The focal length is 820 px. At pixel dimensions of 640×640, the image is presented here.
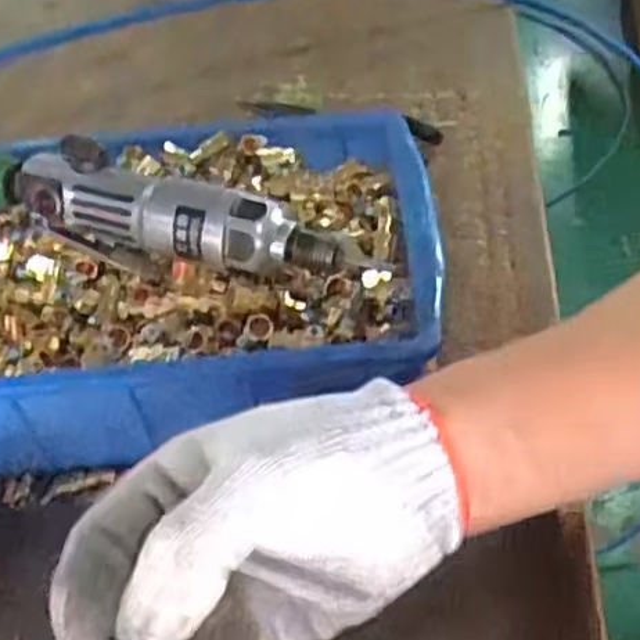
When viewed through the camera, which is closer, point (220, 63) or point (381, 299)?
point (381, 299)

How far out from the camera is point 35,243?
1.572 ft

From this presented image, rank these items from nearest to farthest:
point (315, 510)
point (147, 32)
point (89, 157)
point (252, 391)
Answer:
point (315, 510) → point (252, 391) → point (89, 157) → point (147, 32)

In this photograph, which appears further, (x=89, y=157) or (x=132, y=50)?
(x=132, y=50)

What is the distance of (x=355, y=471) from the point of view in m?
0.271

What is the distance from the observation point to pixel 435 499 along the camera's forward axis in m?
0.288

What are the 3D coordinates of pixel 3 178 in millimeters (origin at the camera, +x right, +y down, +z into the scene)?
(-173, -76, 465)

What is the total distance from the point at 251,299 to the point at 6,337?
0.142m

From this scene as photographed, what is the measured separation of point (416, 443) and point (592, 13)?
1.887 meters

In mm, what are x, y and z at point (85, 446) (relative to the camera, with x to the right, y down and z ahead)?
(-116, 63, 408)

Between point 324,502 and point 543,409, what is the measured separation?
0.096 meters

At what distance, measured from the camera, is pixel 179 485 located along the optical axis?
284 millimetres

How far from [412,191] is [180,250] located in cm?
12.7

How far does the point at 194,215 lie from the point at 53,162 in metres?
0.102

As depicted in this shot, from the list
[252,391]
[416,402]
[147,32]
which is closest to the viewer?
[416,402]

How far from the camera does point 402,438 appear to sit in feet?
0.929

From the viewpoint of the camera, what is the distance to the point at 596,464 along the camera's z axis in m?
0.320

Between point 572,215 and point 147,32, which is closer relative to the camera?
point 147,32

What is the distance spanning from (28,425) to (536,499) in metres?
0.239

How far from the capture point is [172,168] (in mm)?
496

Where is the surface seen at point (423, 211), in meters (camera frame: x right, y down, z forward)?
(0.053, -0.055, 0.430)

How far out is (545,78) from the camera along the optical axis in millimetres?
2312

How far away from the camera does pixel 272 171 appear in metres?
0.486
